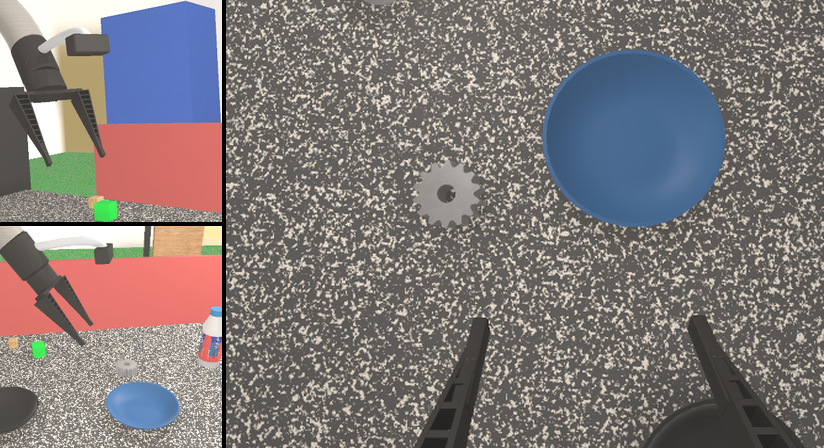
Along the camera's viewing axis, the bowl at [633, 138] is 10.1 in out.
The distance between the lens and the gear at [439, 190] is 10.3 in.
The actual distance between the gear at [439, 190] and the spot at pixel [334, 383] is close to 6.6 in.
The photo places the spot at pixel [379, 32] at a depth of 11.5 in.
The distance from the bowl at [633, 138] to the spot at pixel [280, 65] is 11.8 in.
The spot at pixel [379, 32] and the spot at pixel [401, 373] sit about 10.9 in from each other.
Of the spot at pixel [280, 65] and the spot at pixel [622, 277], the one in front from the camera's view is the spot at pixel [622, 277].
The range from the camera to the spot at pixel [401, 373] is 10.8 in.
